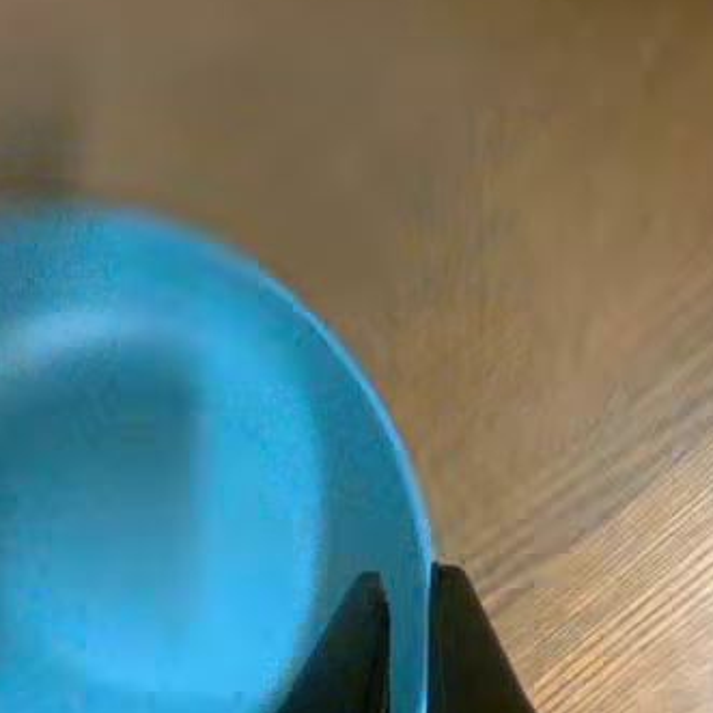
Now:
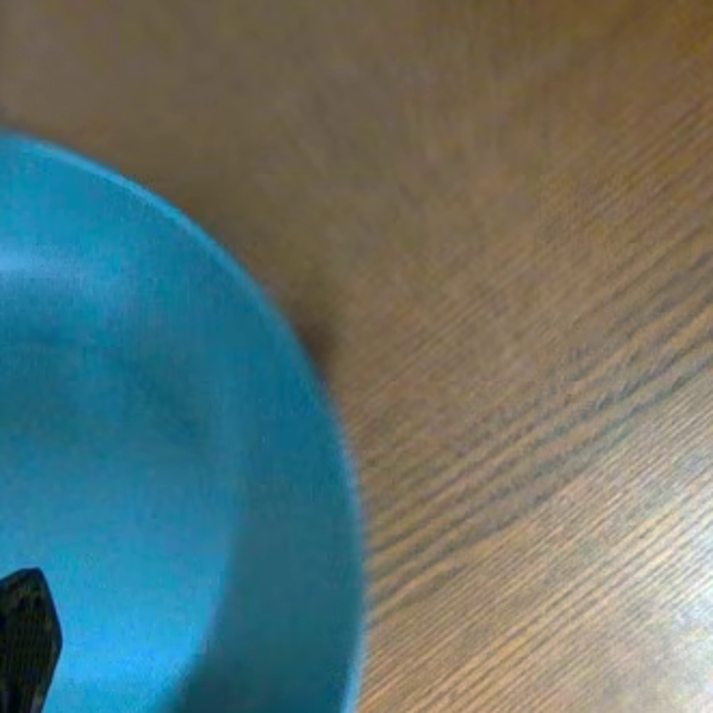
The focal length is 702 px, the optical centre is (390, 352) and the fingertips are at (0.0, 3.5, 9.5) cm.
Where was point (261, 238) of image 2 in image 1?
[334, 286]
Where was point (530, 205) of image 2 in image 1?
[581, 243]
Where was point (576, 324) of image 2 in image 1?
[631, 350]
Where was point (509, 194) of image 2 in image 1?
[561, 233]
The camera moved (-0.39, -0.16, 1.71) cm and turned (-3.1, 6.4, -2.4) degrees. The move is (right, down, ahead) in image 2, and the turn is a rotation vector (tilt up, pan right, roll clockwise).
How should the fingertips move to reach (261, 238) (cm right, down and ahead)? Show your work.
Match in image 1: (334, 286)
Lens distortion: small
Corrected for the turn = (334, 286) rotated by (3.1, -6.4, 2.4) degrees = (257, 242)
Parallax in x = 257 − 261 = -4 px, too small to triangulate
Depth ≈ 20.0 cm
Right of the camera = (x − centre x) × depth ÷ focal length = (261 − 390) × 20.0 ÷ 702 = -3.7 cm
Down from the camera = (y − centre y) × depth ÷ focal length = (238 − 352) × 20.0 ÷ 702 = -3.2 cm
From the fingertips = (right, down, depth) − fingertips = (-3.7, -3.2, 20.0) − (0.0, 3.5, 9.5) = (-3.7, -6.7, 10.5) cm
Would the fingertips close on that exact spot? no
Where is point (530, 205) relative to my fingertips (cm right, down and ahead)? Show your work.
Match in image 1: (581, 243)
Lens distortion: small
Corrected for the turn = (581, 243) rotated by (3.1, -6.4, 2.4) degrees = (505, 213)
Parallax in x = 505 − 530 = -25 px
Pixels from centre = 505 − 390 = 115 px
Depth = (focal length × move right − pixels from centre × move ahead) ÷ parallax = (702 × (-0.39) − 115 × 1.71) ÷ (-25) = (-273.78 − 196.65) ÷ (-25) = -470.43 ÷ (-25) = 18.8 cm
Right of the camera = (x − centre x) × depth ÷ focal length = (530 − 390) × 18.8 ÷ 702 = 3.7 cm
Down from the camera = (y − centre y) × depth ÷ focal length = (205 − 352) × 18.8 ÷ 702 = -3.9 cm
From the fingertips = (right, down, depth) − fingertips = (3.7, -3.9, 18.8) − (0.0, 3.5, 9.5) = (3.7, -7.4, 9.3) cm
Would the fingertips close on that exact spot? no
